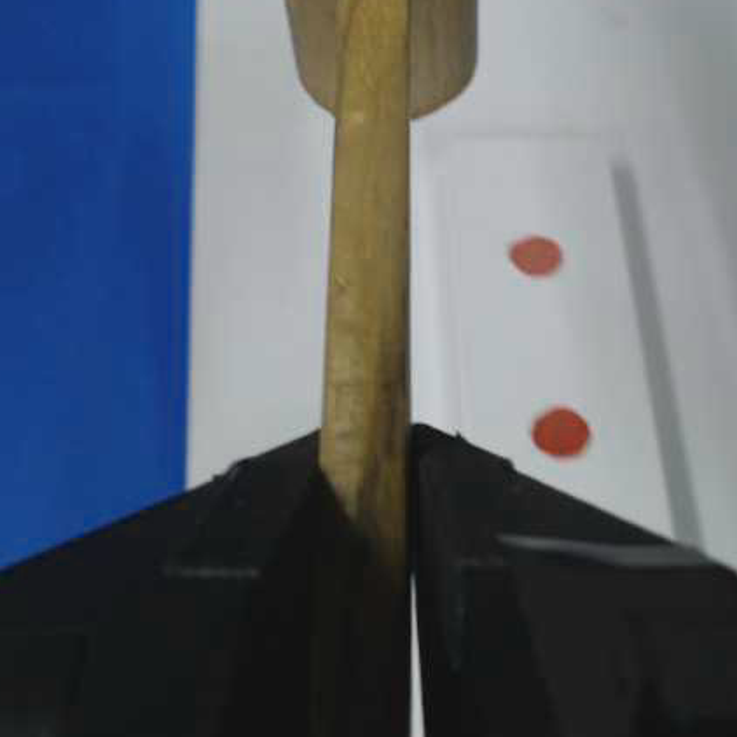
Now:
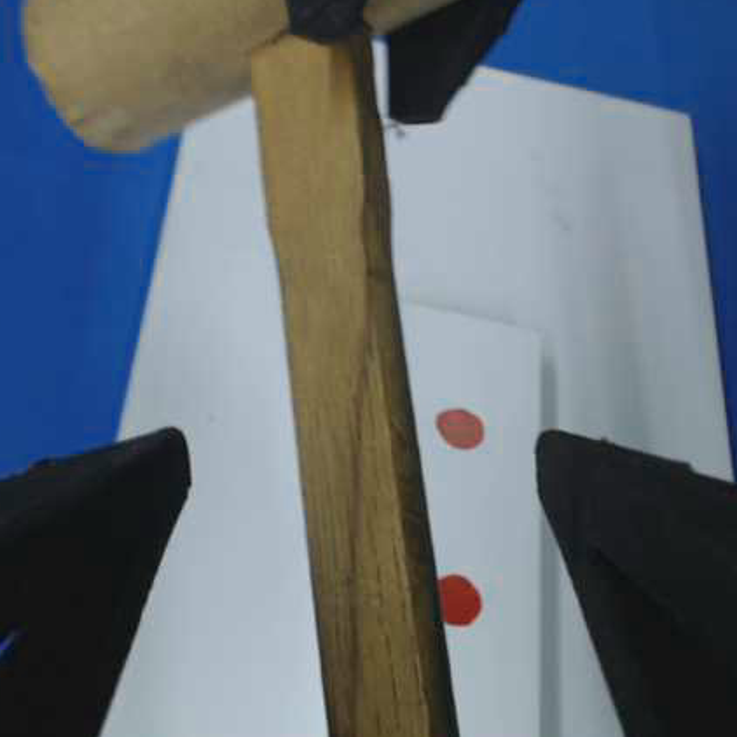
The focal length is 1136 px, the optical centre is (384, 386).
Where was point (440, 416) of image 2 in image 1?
[514, 246]
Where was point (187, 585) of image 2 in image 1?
hidden
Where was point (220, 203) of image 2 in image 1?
[253, 90]
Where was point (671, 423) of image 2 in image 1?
out of view
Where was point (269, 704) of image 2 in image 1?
hidden
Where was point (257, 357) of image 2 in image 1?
[316, 234]
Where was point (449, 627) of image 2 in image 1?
[558, 462]
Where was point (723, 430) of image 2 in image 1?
out of view
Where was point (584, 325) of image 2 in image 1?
[657, 128]
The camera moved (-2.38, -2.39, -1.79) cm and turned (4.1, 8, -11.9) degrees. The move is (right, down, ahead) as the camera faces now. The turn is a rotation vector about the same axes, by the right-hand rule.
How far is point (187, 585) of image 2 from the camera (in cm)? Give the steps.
Same point in image 1: hidden, so can't triangulate
Estimated depth: about 36.2 cm
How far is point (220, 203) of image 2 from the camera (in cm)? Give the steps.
Same point in image 1: (253, 90)
Lens distortion: small
Without the rotation = (253, 90) rotated by (-4.1, -8, 11.9) degrees = (150, 132)
Shift in y = 132 - 203 = -71 px
Pixels from centre = 132 - 386 = -254 px
Depth = (focal length * move down - pixels from centre * move ahead) / shift = (1136 * (-2.39) - (-254) * (-1.79)) / (-71) = (-2715.04 - 454.66) / (-71) = -3169.7 / (-71) = 44.6 cm
